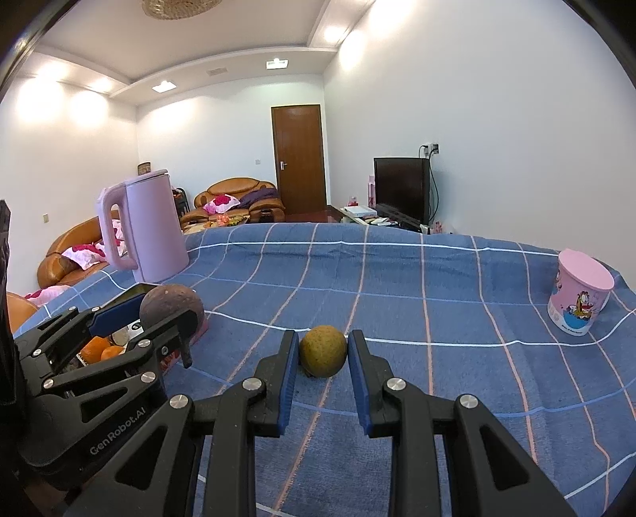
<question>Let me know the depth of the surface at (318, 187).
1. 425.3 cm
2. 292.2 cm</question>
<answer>1.</answer>
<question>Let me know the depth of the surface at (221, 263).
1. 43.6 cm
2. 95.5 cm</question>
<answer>1.</answer>
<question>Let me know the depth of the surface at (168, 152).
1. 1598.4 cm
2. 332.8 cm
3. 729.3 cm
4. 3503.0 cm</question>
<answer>2.</answer>
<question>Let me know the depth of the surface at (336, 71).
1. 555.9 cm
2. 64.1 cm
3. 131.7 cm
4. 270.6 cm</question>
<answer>4.</answer>
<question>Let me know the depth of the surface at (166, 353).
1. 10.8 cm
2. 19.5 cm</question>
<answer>1.</answer>
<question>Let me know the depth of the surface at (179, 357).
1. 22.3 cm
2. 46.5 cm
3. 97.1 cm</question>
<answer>1.</answer>
